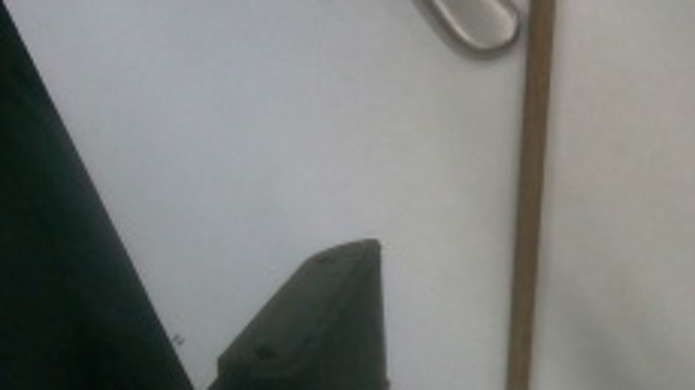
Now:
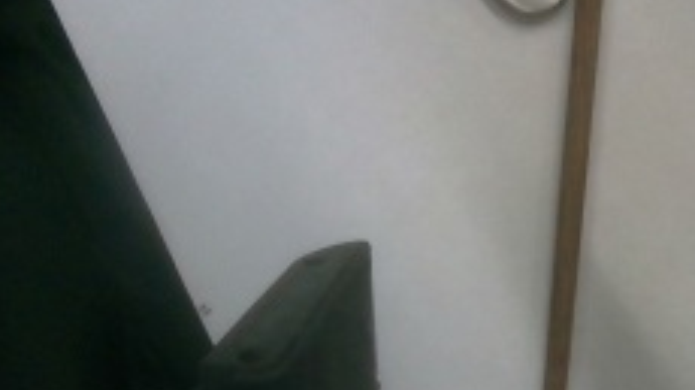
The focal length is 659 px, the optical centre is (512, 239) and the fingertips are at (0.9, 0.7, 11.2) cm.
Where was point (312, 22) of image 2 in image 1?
[279, 62]
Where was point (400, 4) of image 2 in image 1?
[362, 43]
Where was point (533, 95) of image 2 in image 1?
[490, 126]
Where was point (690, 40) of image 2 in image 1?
[637, 71]
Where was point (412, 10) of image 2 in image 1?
[374, 49]
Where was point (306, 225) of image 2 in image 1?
[279, 256]
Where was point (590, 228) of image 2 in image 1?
[547, 250]
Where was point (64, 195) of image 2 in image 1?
[40, 230]
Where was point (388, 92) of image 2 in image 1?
[352, 127]
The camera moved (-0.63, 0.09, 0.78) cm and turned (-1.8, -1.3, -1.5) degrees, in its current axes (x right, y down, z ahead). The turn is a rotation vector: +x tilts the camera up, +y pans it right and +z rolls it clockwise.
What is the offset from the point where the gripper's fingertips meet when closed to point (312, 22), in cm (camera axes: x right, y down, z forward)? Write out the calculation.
Match in image 1: (279, 62)
Lens distortion: small, but the point shifts too little to triangulate reliably
Depth by eye ≈ 17.1 cm
Right of the camera = (x − centre x) × depth ÷ focal length = (312 − 512) × 17.1 ÷ 659 = -5.2 cm
Down from the camera = (y − centre y) × depth ÷ focal length = (22 − 239) × 17.1 ÷ 659 = -5.6 cm
From the fingertips = (right, down, depth) − fingertips = (-5.2, -5.6, 17.1) − (0.9, 0.7, 11.2) = (-6.1, -6.3, 5.9) cm
Between the fingers? no
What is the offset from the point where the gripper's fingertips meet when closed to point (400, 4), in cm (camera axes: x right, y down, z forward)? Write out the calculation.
Match in image 1: (362, 43)
Lens distortion: small
With the camera's turn undone = (362, 43) rotated by (1.8, 1.3, 1.5) degrees = (382, 18)
Shift in x = 382 − 400 = -18 px
Pixels from centre = 382 − 512 = -130 px
Depth = (focal length × move right − pixels from centre × move ahead) ÷ shift = (659 × (-0.63) − (-130) × 0.78) ÷ (-18) = (-415.17 − (-101.4)) ÷ (-18) = -313.77 ÷ (-18) = 17.4 cm
Right of the camera = (x − centre x) × depth ÷ focal length = (400 − 512) × 17.4 ÷ 659 = -3.0 cm
Down from the camera = (y − centre y) × depth ÷ focal length = (4 − 239) × 17.4 ÷ 659 = -6.2 cm
From the fingertips = (right, down, depth) − fingertips = (-3.0, -6.2, 17.4) − (0.9, 0.7, 11.2) = (-3.9, -6.9, 6.2) cm
Between the fingers? no
